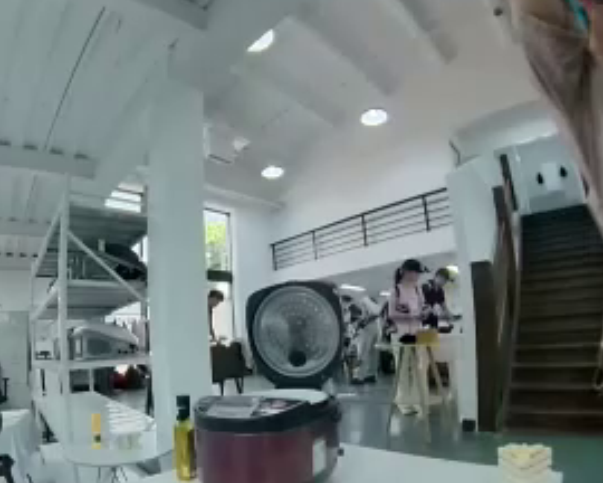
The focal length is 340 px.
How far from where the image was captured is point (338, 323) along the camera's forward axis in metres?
0.793

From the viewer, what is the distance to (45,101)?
208.4cm

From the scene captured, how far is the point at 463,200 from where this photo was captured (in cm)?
282.9

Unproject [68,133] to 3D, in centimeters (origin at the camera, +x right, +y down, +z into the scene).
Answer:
(-189.9, -100.1, 247.2)

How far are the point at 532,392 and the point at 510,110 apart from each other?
18.696ft

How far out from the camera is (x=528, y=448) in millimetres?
524

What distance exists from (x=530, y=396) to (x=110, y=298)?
10.604ft

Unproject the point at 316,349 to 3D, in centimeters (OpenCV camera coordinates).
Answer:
(3.9, 26.7, 80.6)

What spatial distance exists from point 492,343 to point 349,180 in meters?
5.939

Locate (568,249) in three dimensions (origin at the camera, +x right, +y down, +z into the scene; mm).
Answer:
(3632, -67, 4073)

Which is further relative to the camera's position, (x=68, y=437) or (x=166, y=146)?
(x=166, y=146)

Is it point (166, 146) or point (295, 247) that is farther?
point (295, 247)

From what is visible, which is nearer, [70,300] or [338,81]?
[70,300]

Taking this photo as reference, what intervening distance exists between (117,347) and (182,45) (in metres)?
1.867

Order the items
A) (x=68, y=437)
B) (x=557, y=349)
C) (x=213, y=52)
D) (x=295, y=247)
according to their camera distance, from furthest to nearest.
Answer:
(x=295, y=247) → (x=557, y=349) → (x=213, y=52) → (x=68, y=437)

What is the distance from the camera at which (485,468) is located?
1.992 ft

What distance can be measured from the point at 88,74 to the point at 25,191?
2144 millimetres

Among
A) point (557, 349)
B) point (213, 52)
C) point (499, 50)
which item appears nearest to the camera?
point (213, 52)

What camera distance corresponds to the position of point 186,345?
1.553 m

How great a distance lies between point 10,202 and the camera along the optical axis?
3297 millimetres

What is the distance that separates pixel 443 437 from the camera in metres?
2.173

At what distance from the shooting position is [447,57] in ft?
21.635

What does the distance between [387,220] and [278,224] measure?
2973 mm
